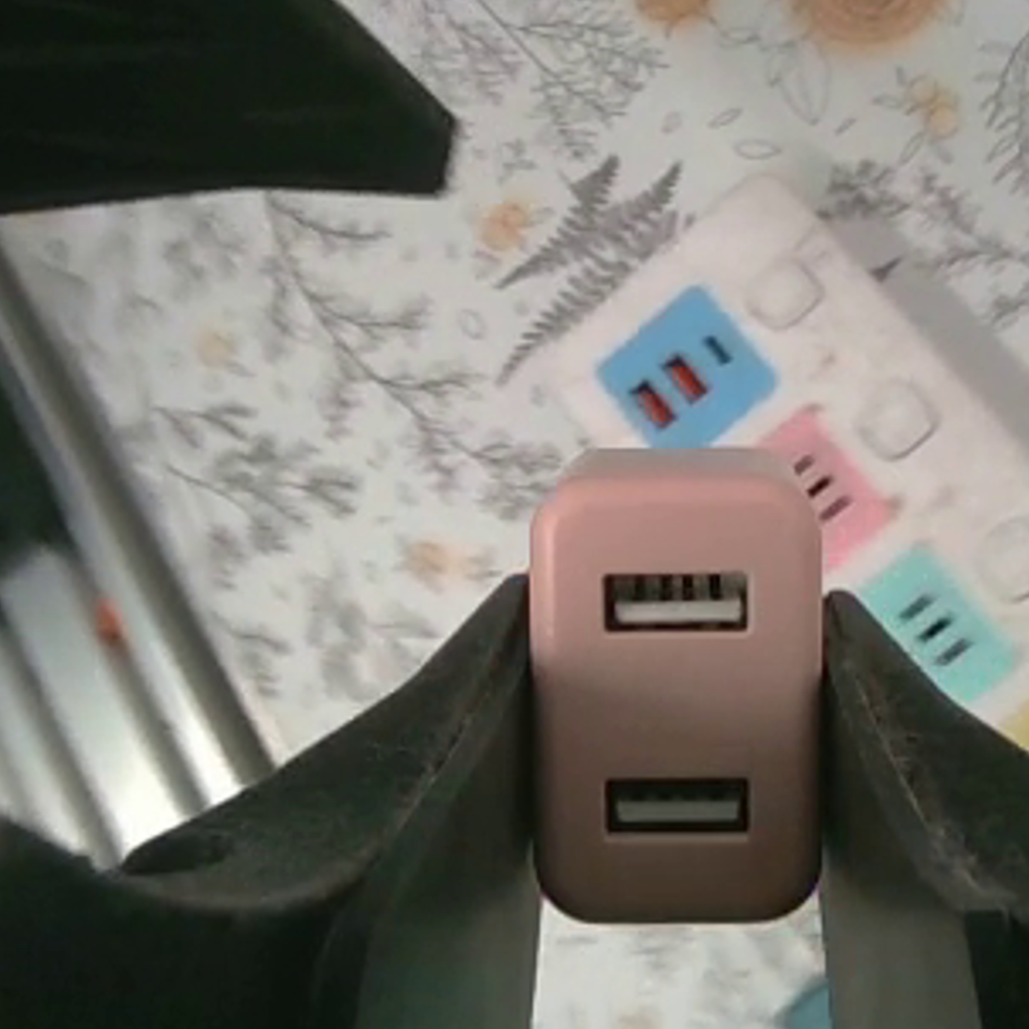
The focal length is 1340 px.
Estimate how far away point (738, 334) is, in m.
0.32
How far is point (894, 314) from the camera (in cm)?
31.2
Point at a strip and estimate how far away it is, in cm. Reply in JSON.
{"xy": [915, 517], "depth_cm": 30.1}
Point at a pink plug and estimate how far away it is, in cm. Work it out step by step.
Location: (674, 738)
Edge pixels: (534, 686), (820, 686)
Span in the image = 820 - 534 = 286 px
True span ≈ 2.5 cm
Depth = focal length * true span / span in the image = 1340 * 2.5 / 286 = 11.7 cm
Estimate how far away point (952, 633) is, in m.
0.29
